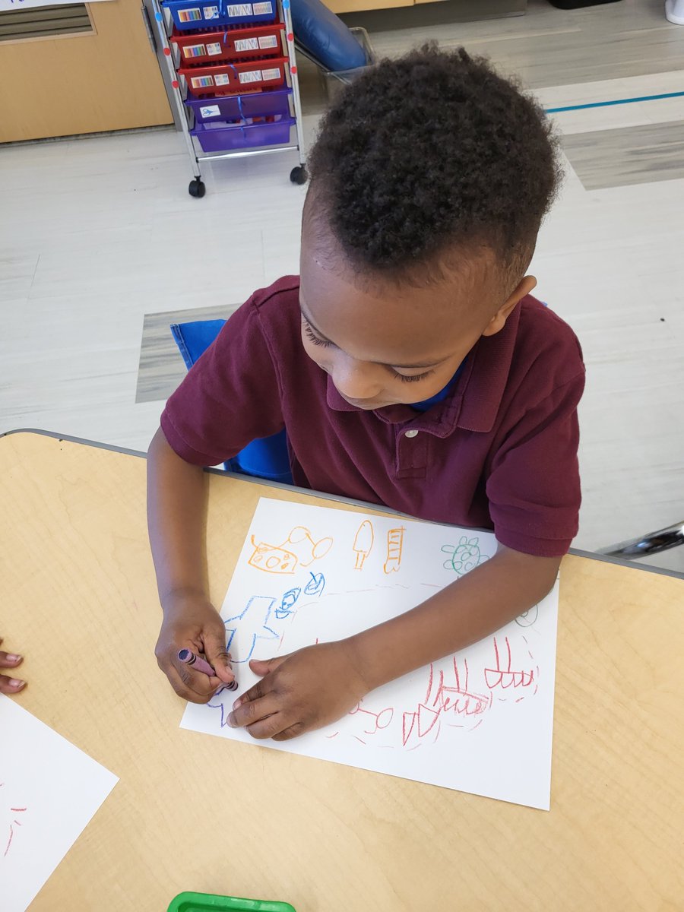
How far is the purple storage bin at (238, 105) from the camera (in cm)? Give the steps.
Edges: (191, 112), (289, 101)
Physical size ≈ 29.1 cm
Size in the image = √((289 − 191)² + (112 − 101)²) = 99 px
Focal length ≈ 660 px
Distance from the camera = focal length × physical size / size in the image = 660 × 29.1 / 99 = 194.0 cm
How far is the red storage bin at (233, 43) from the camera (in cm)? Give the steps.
Edges: (173, 53), (282, 39)
Physical size ≈ 29.6 cm
Size in the image = √((282 − 173)² + (53 − 39)²) = 110 px
Distance from the camera = focal length × physical size / size in the image = 660 × 29.6 / 110 = 177.6 cm
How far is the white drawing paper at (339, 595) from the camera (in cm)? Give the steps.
Edges: (220, 608), (554, 682)
Physical size ≈ 30.7 cm
Size in the image = √((554 − 220)² + (682 − 608)²) = 342 px
Distance from the camera = focal length × physical size / size in the image = 660 × 30.7 / 342 = 59.2 cm
